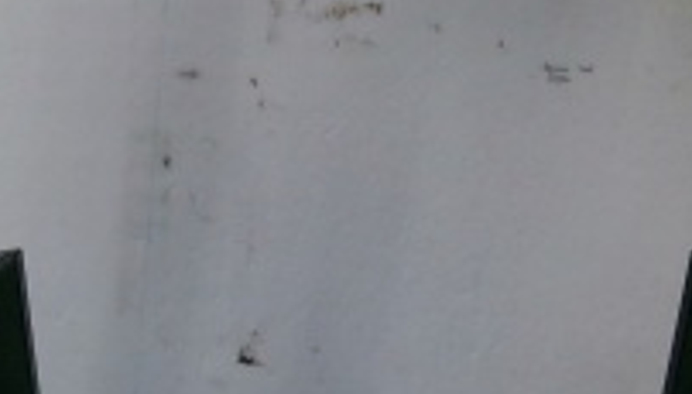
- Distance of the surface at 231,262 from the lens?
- around 0.263 m
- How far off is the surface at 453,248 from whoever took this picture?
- around 0.261 m
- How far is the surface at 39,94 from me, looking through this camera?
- around 0.266 m
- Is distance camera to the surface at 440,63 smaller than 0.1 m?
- no
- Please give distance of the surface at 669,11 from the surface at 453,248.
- around 0.104 m
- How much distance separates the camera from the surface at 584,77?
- around 0.260 m
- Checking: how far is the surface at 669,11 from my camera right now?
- around 0.260 m
